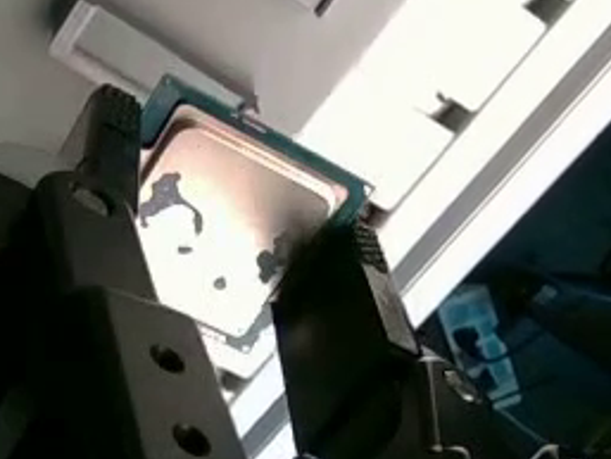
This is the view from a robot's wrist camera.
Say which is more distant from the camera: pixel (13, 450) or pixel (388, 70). pixel (388, 70)
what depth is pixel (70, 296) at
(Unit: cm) 9.1
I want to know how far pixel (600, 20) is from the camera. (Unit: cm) 28.3
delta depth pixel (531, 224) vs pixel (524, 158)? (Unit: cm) 98.9
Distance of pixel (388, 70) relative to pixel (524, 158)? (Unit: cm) 5.3
